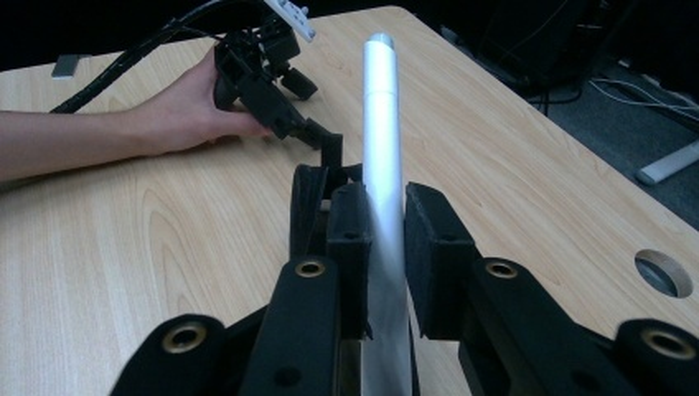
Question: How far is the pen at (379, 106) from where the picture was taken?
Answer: 137 millimetres

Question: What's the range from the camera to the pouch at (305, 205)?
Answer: 262 millimetres

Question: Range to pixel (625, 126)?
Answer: 1527 millimetres

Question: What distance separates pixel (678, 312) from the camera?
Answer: 311 millimetres

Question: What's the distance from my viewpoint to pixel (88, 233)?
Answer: 300 millimetres

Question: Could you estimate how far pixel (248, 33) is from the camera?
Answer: 326 millimetres

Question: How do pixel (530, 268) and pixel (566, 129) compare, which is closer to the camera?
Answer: pixel (530, 268)

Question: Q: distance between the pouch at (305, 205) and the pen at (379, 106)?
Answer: 138 millimetres

